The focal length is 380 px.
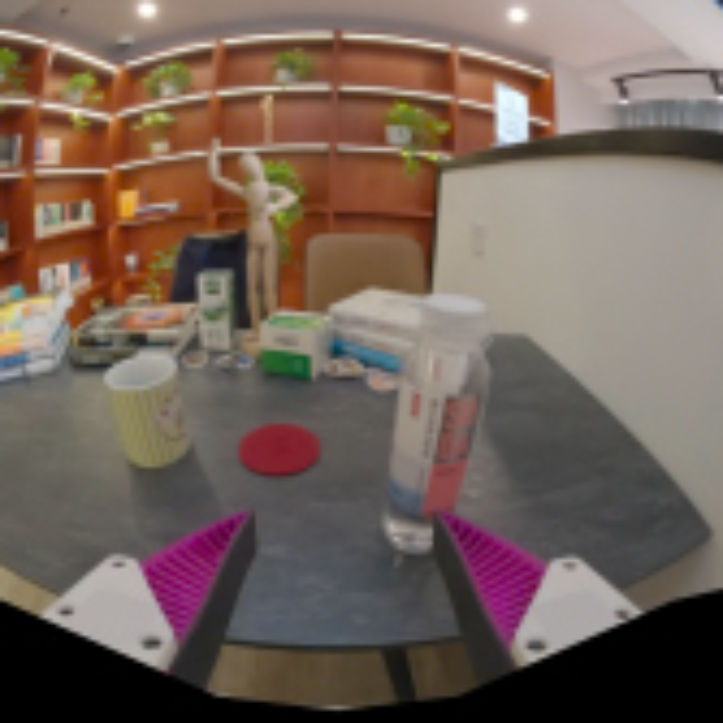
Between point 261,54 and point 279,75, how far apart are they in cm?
34.5

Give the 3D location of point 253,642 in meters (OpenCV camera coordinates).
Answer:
(-0.068, 0.185, 0.188)

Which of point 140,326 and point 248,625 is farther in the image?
point 140,326

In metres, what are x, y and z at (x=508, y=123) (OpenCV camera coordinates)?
(0.410, -0.645, 0.818)

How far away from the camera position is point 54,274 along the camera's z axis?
5.522 ft

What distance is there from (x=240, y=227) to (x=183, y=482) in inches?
94.18

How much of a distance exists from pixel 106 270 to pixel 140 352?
97.53 inches

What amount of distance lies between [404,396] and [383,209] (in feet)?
7.676

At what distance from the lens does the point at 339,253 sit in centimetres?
114.1

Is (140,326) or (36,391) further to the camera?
(140,326)

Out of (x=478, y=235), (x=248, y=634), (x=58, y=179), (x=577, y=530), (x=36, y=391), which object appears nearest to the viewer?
(x=248, y=634)

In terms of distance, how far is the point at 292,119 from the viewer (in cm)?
209.8

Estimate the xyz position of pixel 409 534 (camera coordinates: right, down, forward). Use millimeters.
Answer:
(36, 125, 254)

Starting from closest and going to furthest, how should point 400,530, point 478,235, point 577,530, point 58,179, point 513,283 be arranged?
point 400,530
point 577,530
point 513,283
point 478,235
point 58,179

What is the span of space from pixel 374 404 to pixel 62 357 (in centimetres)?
58.5

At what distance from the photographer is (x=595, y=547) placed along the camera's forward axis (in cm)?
25.6

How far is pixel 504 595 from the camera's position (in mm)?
85

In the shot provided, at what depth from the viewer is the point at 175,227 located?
91.68 inches

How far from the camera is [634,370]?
1.427 ft

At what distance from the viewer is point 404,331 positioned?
1.789 feet

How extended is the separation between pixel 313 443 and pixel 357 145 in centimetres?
223.6

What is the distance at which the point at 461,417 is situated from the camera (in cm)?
21.5

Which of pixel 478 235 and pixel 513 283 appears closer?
pixel 513 283
